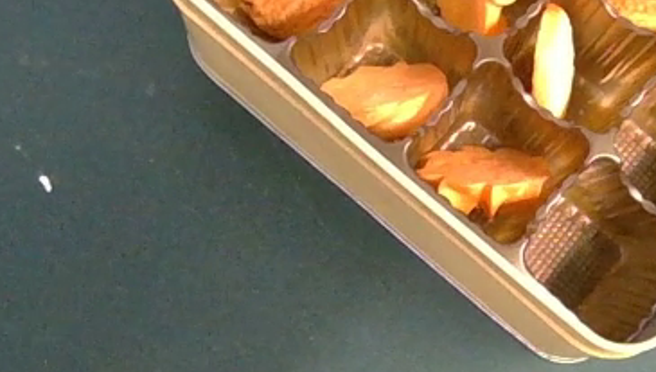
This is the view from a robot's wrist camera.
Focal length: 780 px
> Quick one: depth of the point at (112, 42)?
279 mm
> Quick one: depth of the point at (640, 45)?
235 mm
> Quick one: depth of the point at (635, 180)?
264 mm
